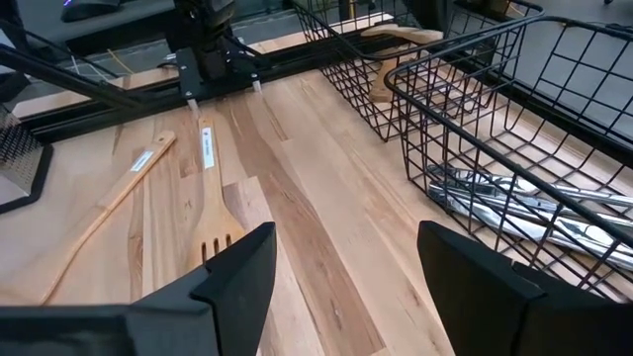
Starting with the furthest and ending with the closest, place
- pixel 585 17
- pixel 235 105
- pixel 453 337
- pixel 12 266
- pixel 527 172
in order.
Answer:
pixel 585 17, pixel 235 105, pixel 12 266, pixel 527 172, pixel 453 337

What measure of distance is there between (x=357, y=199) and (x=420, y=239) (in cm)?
23.7

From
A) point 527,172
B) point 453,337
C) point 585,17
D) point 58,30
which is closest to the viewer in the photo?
point 453,337

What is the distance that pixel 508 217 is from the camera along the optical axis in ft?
0.986

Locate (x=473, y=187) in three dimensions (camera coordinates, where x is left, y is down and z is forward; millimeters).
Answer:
(-116, 7, 250)

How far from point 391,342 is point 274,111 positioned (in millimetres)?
353

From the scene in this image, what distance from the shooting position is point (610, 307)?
0.144ft

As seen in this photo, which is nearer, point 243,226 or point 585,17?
point 243,226

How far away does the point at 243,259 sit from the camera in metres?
0.076

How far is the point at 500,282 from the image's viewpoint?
6.5 centimetres

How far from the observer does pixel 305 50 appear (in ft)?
1.931

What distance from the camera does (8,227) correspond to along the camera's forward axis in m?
0.358

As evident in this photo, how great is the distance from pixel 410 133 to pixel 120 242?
356 millimetres

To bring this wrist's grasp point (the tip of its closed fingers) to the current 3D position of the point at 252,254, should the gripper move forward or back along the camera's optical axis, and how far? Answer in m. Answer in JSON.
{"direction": "back", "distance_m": 0.031}

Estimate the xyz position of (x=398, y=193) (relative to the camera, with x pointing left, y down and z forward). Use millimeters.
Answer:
(-79, 16, 342)

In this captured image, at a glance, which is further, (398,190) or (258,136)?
(258,136)

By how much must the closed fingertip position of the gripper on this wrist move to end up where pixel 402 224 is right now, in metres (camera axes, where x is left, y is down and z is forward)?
(-0.065, 0.027, 0.204)

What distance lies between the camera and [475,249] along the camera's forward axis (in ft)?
0.269

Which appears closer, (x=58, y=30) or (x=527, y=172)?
(x=527, y=172)

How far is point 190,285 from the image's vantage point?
64mm

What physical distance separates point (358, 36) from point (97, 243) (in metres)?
0.535

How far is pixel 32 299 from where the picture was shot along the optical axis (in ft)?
0.922

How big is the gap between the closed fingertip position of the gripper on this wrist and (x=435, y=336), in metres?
0.178

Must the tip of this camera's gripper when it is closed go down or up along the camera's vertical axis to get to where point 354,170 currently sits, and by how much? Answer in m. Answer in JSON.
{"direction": "up", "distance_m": 0.027}

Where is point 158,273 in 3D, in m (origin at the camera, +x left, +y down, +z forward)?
(0.155, 0.089, 0.299)

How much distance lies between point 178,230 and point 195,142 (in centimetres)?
15.3

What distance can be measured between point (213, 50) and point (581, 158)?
50.6cm
